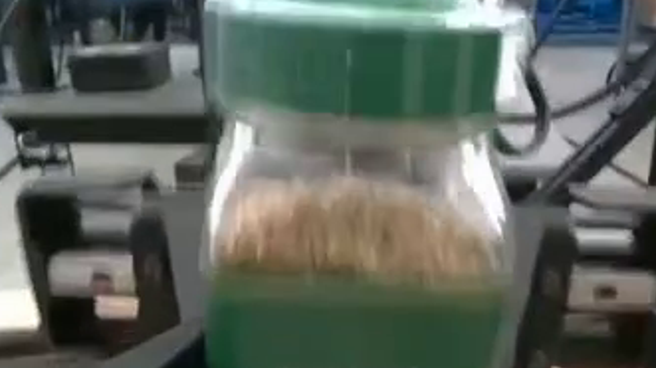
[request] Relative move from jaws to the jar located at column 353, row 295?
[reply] Left by 12 mm / up by 19 mm / back by 23 mm
